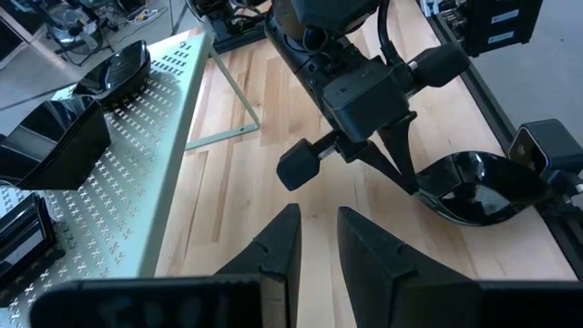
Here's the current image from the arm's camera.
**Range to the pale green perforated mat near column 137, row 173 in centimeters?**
22.3 cm

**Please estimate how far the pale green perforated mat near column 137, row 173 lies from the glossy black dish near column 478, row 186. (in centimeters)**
28.5 cm

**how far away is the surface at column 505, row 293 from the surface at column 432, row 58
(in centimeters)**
24.2 cm

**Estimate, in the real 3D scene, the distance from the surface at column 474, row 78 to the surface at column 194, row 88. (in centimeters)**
32.6 cm

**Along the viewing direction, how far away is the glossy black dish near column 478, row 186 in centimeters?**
25.9 cm

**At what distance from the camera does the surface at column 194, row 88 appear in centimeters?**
27.6 cm

